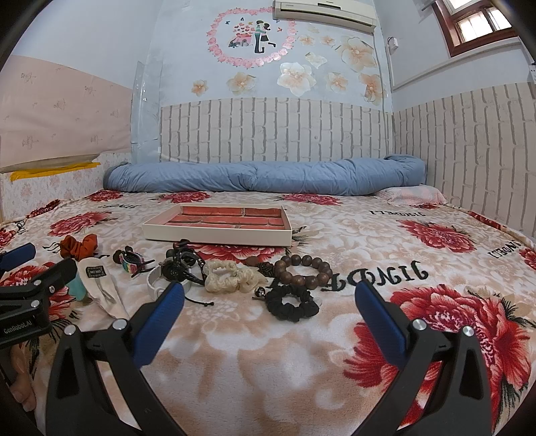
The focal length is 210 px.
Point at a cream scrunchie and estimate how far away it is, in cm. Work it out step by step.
Pixel: (224, 276)
Edge pixels: (207, 276), (264, 276)
Span in pixels = 264 - 207 = 57 px
Real span: about 7.8 cm
Depth = focal length * real span / span in pixels = 210 * 7.8 / 57 = 28.7 cm
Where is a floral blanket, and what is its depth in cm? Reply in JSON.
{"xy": [235, 370], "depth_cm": 13.7}
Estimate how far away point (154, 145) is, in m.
1.368
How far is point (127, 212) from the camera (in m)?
0.621
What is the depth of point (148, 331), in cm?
6.5
